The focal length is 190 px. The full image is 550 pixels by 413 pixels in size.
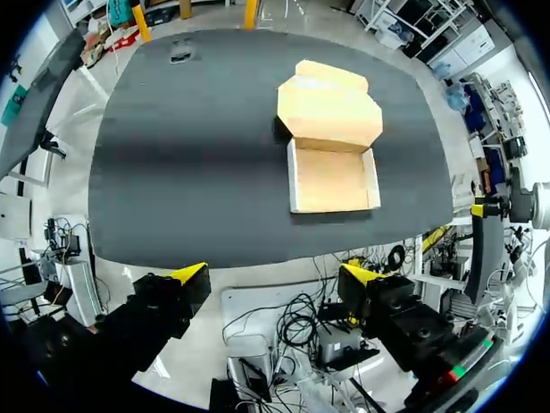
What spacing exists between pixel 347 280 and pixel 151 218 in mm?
370

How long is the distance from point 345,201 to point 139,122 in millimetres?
516

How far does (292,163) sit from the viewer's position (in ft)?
1.15

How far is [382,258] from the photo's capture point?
4.112 feet

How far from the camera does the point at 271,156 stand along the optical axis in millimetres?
378

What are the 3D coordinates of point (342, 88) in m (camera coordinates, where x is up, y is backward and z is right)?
(0.258, -0.339, 0.150)

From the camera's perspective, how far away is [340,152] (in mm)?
408

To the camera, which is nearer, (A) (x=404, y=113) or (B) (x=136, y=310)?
(B) (x=136, y=310)

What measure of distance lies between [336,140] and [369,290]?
1.174 feet

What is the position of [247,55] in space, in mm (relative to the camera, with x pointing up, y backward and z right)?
(414, -395, -76)

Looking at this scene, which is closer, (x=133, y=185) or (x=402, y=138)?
(x=133, y=185)

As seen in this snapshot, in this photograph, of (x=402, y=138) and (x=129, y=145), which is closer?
(x=129, y=145)

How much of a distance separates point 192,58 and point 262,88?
236 millimetres

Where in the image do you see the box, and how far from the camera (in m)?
(333, 177), 0.396 m

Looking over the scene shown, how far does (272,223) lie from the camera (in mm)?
366

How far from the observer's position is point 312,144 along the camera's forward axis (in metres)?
0.38

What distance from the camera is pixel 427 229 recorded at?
45.4 cm

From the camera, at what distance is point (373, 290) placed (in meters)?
0.07
